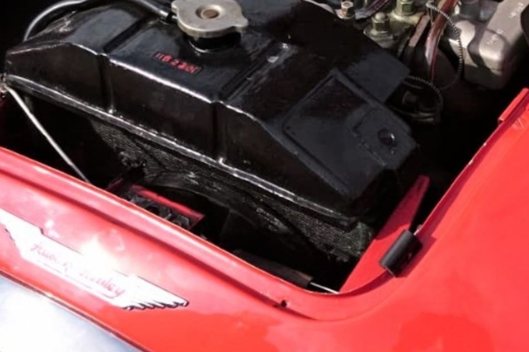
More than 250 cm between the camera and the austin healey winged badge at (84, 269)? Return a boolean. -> false
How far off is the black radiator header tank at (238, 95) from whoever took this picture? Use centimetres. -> 159.1 cm
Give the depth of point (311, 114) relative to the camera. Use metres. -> 1.594 m
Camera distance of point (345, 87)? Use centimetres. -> 163.1 cm
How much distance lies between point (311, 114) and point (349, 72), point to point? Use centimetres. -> 8.2 cm
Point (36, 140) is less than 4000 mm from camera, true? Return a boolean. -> true
